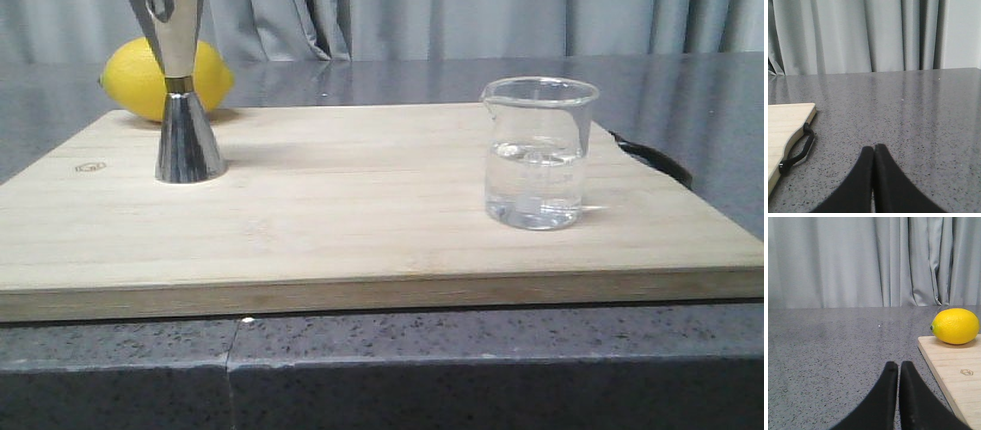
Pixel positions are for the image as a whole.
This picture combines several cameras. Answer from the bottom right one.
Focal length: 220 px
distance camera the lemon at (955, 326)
36.5 centimetres.
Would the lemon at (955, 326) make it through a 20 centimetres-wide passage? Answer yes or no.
Yes.
